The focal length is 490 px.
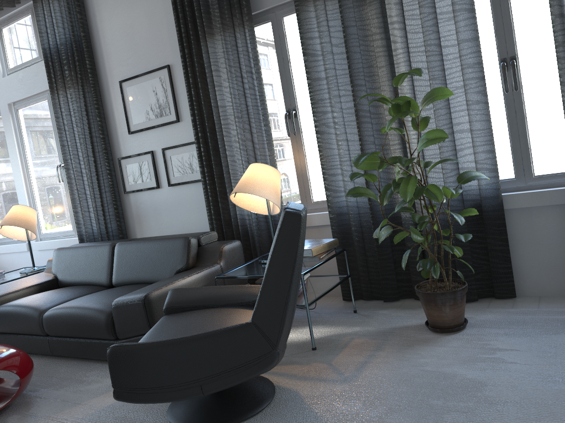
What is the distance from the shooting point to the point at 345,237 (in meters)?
3.25

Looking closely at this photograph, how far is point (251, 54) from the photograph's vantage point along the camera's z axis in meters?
3.46

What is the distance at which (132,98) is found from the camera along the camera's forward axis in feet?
13.7

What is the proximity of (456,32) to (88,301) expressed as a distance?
267 centimetres

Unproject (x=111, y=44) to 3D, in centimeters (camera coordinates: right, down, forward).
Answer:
(-148, -128, 424)

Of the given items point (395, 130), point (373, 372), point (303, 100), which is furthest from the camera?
point (303, 100)

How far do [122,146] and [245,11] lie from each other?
1.73 m

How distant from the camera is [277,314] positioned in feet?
6.07

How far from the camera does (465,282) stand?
253cm

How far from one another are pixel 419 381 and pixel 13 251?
4839 mm

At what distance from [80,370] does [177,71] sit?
2.29 metres

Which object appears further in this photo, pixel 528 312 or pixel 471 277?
pixel 471 277

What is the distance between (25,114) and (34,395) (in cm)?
342

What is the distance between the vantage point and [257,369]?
181 cm

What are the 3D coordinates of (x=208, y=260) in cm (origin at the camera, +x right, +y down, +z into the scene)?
(-48, 44, 316)

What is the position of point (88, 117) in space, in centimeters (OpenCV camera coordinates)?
(-173, -67, 435)

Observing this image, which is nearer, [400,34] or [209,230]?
[400,34]

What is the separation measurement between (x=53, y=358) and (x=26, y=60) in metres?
3.23

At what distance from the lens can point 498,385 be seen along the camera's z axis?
6.18ft

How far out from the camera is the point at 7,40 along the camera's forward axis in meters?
5.06

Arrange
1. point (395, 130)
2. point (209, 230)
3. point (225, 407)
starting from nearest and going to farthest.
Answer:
point (225, 407) < point (395, 130) < point (209, 230)

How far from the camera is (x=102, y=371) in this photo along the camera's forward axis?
8.96ft

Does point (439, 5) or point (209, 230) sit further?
point (209, 230)
